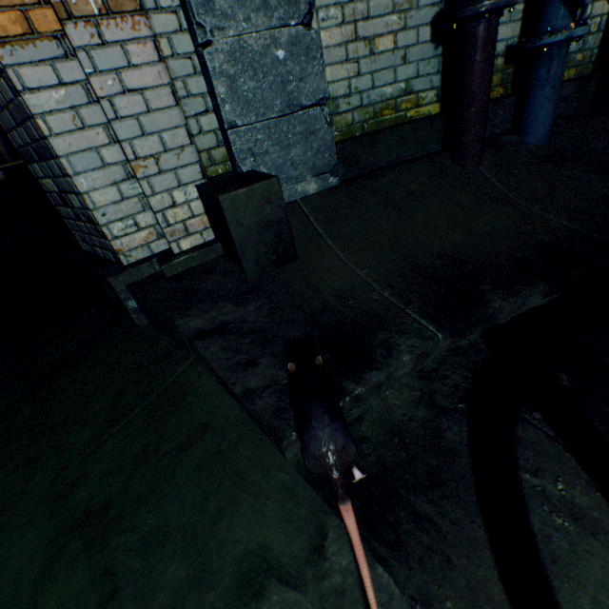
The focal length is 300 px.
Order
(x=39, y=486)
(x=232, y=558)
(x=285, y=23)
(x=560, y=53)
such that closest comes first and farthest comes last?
(x=232, y=558), (x=39, y=486), (x=285, y=23), (x=560, y=53)

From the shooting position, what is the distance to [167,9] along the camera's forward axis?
5.01 ft

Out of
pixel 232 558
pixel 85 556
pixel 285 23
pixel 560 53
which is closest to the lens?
pixel 232 558

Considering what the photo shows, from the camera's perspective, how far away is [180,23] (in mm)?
1570

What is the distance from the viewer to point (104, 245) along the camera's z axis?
6.52ft

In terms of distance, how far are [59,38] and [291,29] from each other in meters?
1.12

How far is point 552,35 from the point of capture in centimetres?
187

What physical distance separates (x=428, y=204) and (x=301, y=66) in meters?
1.14

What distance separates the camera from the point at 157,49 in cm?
149

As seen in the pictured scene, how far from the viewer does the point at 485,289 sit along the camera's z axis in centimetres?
144

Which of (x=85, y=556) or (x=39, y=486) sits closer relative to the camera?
(x=85, y=556)

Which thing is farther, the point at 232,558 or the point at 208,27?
the point at 208,27

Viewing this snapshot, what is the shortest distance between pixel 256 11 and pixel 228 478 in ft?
7.05

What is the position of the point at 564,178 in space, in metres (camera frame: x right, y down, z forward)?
(1.77, -0.86, 2.07)

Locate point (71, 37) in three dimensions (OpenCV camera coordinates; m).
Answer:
(-1.02, -1.17, 1.33)

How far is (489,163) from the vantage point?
222cm

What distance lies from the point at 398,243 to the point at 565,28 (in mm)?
1693

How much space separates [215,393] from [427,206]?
1752 millimetres

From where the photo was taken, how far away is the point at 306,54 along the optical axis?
5.62 feet

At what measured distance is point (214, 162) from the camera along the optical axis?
1917 mm

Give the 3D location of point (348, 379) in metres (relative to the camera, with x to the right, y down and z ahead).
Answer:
(0.17, 0.29, 1.18)

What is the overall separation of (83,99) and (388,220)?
1.79 meters
